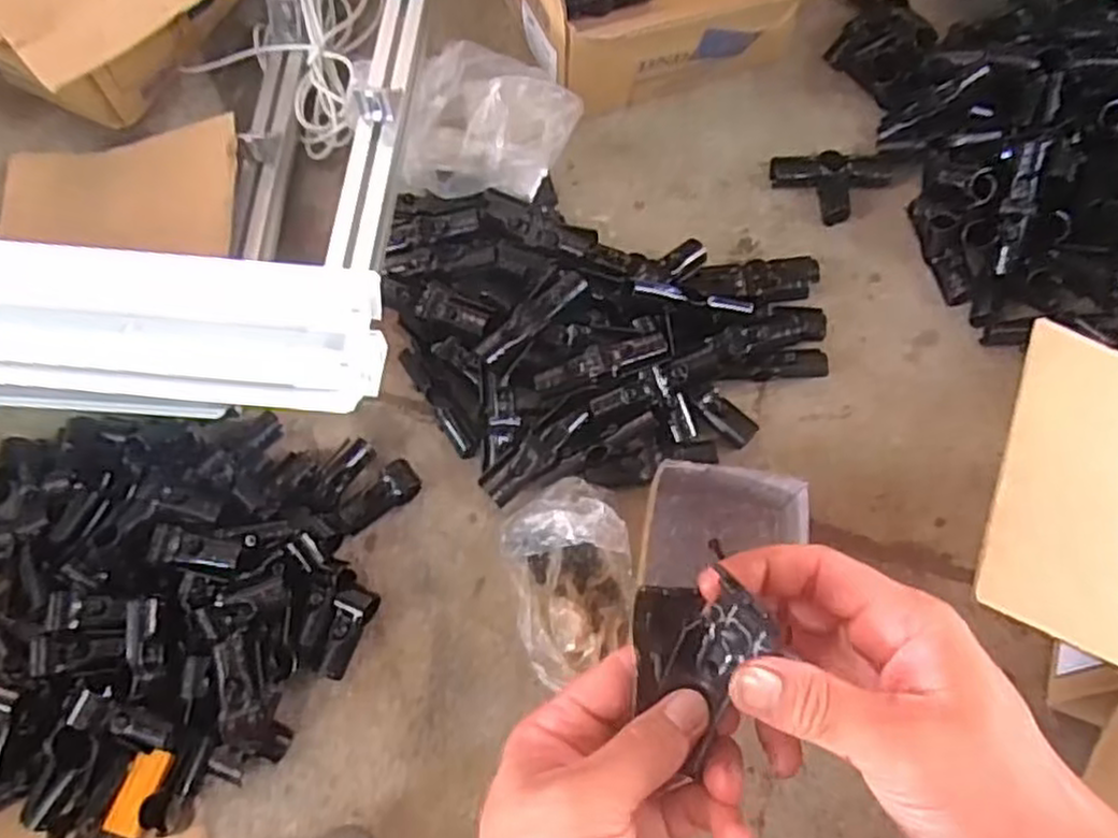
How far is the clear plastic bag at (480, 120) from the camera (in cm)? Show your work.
Endpoints: (407, 120), (579, 120)
True size ≈ 19.1 cm
Apparent size = 579 - 407 = 172 px
Focal length ≈ 780 px
Distance = focal length × true size / apparent size = 780 × 19.1 / 172 = 86.6 cm
